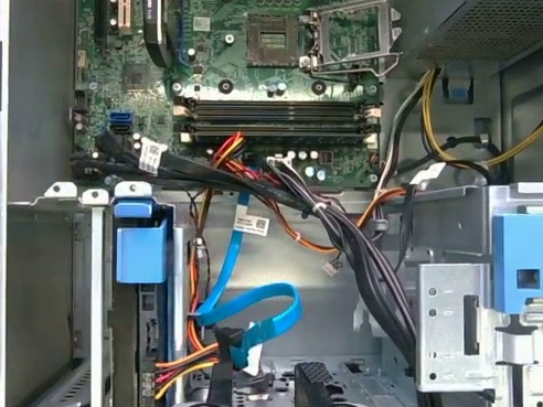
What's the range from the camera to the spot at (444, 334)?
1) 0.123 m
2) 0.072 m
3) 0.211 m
3
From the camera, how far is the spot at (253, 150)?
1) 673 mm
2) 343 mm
2
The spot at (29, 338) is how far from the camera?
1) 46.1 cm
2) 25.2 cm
2
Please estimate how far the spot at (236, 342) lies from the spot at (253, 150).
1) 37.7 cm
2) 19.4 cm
2
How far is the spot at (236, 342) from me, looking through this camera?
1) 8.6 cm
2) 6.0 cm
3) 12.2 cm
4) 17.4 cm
4
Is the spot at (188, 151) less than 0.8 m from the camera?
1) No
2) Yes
2
